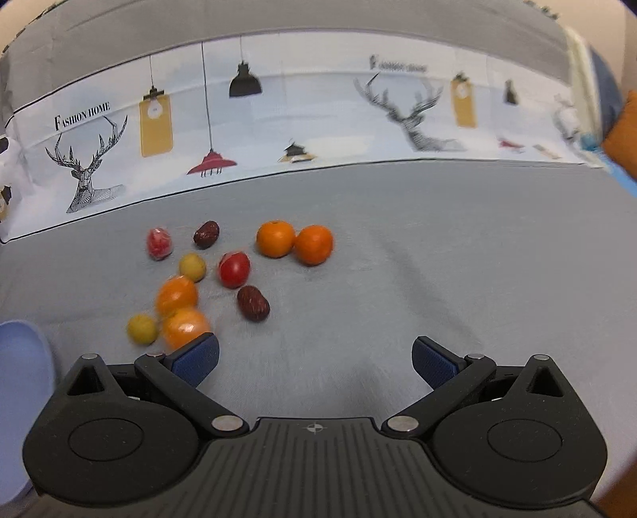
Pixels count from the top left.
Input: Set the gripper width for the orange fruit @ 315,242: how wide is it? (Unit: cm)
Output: The real width of the orange fruit @ 315,242 is roughly 3.6 centimeters.
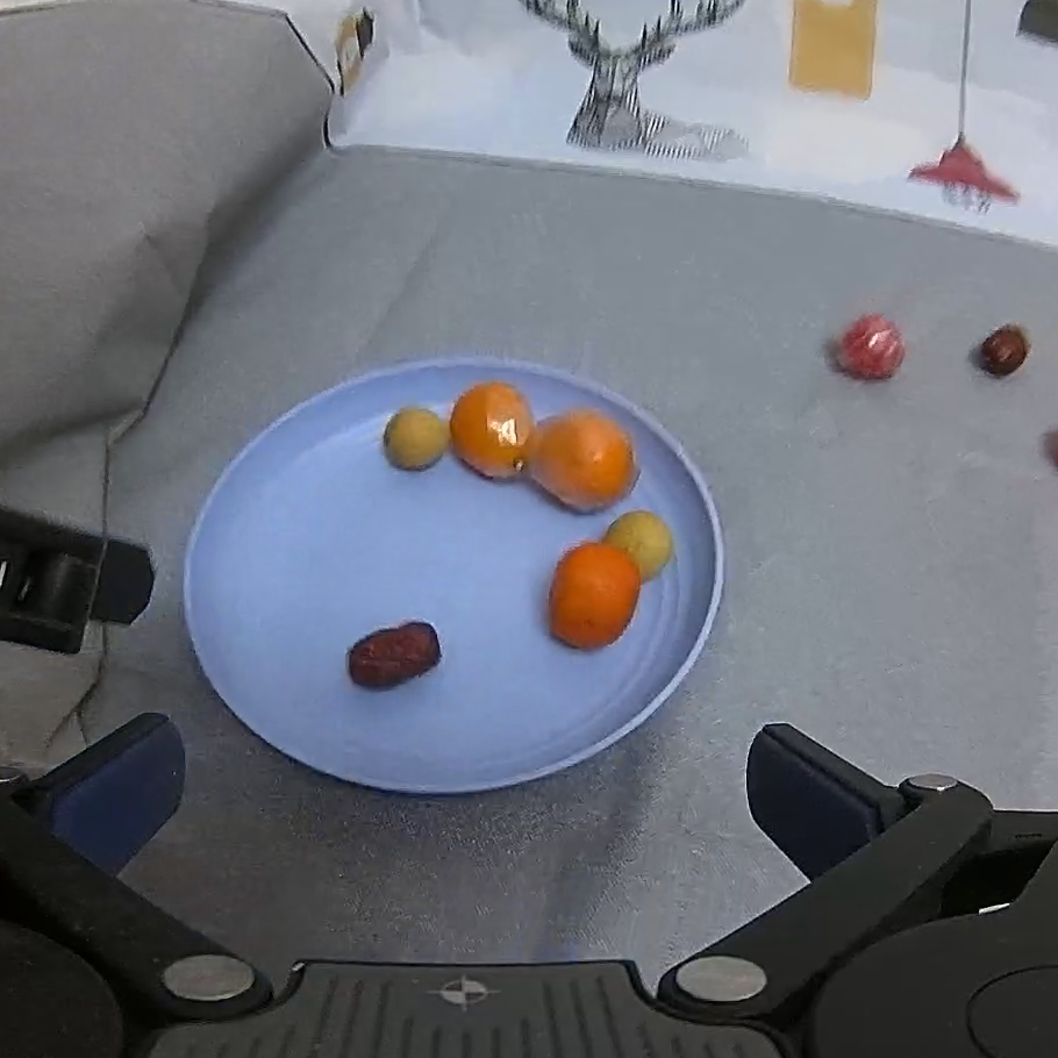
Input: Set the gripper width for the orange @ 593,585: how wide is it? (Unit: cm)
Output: The real width of the orange @ 593,585 is roughly 3.0 centimeters.
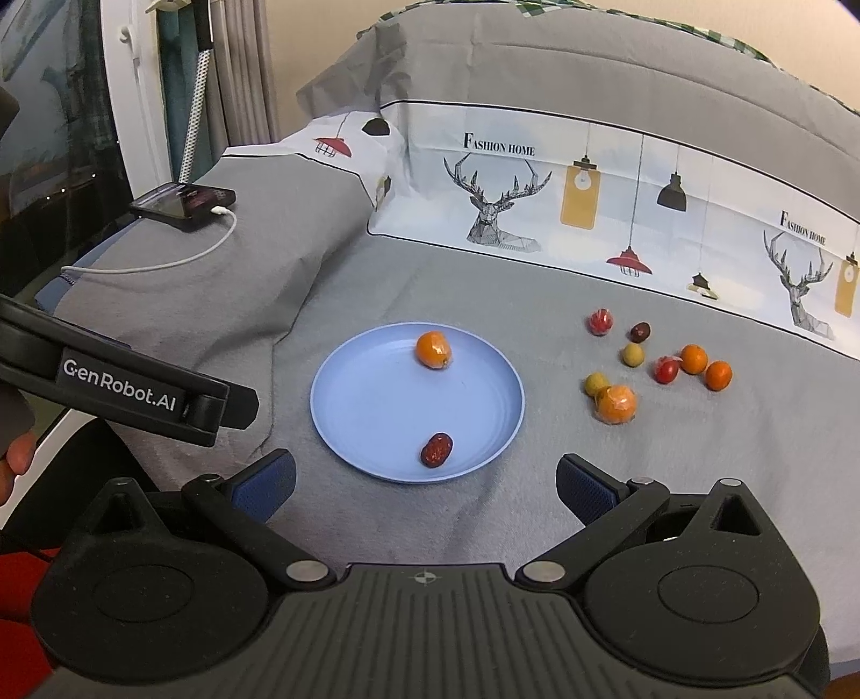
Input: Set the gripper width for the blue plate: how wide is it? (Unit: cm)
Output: The real width of the blue plate is roughly 19.9 centimeters.
